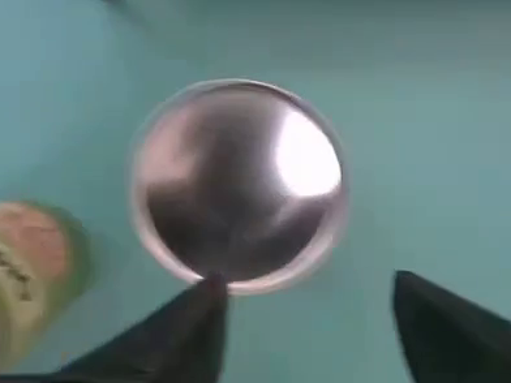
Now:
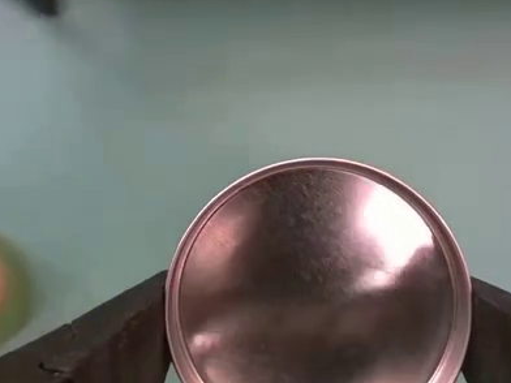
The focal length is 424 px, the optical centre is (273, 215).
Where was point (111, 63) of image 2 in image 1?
[171, 46]
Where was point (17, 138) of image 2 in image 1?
[80, 116]
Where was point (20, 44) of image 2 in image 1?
[85, 26]
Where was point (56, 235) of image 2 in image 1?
[114, 209]
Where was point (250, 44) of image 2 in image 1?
[302, 32]
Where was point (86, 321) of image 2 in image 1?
on the gripper
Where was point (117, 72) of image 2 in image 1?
[176, 55]
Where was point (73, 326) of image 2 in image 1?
on the gripper
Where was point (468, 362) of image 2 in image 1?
on the gripper
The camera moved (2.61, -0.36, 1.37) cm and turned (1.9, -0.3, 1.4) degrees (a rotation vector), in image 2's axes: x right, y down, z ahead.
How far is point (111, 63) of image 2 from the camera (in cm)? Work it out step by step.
Same point in image 1: (171, 46)
Lens distortion: small
Without the rotation = (171, 46) rotated by (-1.9, 0.3, -1.4) degrees = (171, 65)
Disparity in x = 171 - 111 = 60 px
Pixels from centre = 171 - 273 = -102 px
Depth = (focal length * move right - pixels from centre * move ahead) / disparity = (424 * 2.61 - (-102) * 1.37) / 60 = (1106.64 - (-139.74)) / 60 = 1246.38 / 60 = 20.8 cm
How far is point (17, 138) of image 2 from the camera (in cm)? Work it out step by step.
Same point in image 1: (80, 116)
Lens distortion: small
Without the rotation = (80, 116) rotated by (-1.9, 0.3, -1.4) degrees = (82, 136)
Disparity in x = 82 - 17 = 65 px
Pixels from centre = 82 - 273 = -191 px
Depth = (focal length * move right - pixels from centre * move ahead) / disparity = (424 * 2.61 - (-191) * 1.37) / 65 = (1106.64 - (-261.67)) / 65 = 1368.31 / 65 = 21.1 cm
